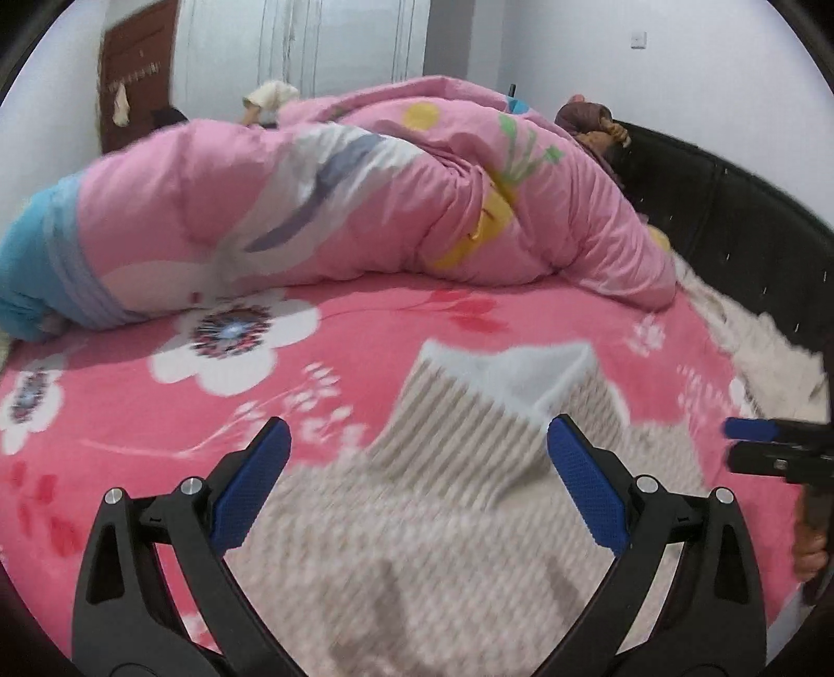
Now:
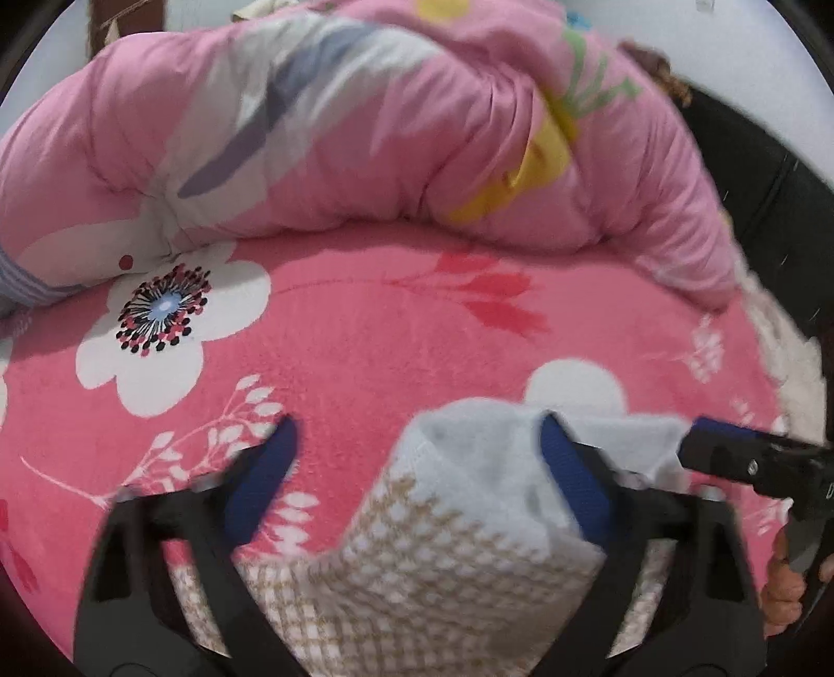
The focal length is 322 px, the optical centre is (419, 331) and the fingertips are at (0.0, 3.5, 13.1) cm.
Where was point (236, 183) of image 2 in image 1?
[292, 244]
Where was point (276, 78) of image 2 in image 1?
[321, 173]
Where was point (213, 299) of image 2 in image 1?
[276, 323]
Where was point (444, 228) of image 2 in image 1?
[432, 275]
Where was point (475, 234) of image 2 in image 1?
[454, 277]
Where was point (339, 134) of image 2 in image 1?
[362, 212]
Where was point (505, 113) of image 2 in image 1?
[465, 191]
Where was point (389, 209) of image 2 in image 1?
[394, 263]
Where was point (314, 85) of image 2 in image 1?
[346, 178]
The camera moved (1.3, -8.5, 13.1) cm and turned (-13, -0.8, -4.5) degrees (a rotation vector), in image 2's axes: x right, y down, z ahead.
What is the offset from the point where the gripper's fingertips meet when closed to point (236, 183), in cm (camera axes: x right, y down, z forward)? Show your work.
Same point in image 1: (292, 244)
Lens distortion: too large to triangulate
Depth by eye ≈ 23.2 cm
Right of the camera ≈ -16.4 cm
Down from the camera ≈ -13.3 cm
Offset = (right, down, depth) - fingertips = (-16.4, -13.3, 23.2) - (0.0, 3.5, 13.1) = (-16.4, -16.8, 10.1) cm
Between the fingers? no
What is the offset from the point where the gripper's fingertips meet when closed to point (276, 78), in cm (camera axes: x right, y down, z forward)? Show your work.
Same point in image 1: (321, 173)
Lens distortion: too large to triangulate
Depth by eye ≈ 17.7 cm
Right of the camera ≈ -11.4 cm
Down from the camera ≈ -20.2 cm
Offset = (right, down, depth) - fingertips = (-11.4, -20.2, 17.7) - (0.0, 3.5, 13.1) = (-11.4, -23.7, 4.6) cm
Between the fingers? no
